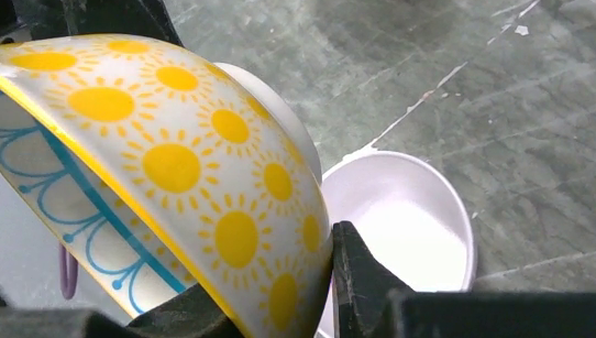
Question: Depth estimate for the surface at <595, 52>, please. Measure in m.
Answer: Approximately 0.260 m.

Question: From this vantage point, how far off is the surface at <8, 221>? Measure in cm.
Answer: Close to 61.4 cm.

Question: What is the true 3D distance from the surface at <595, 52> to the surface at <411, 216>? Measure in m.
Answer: Around 0.142 m, point to point.

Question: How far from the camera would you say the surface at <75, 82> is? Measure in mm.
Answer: Roughly 82 mm from the viewpoint.

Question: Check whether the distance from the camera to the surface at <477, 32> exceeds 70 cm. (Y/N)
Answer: N

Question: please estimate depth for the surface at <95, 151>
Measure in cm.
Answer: Close to 7.4 cm.

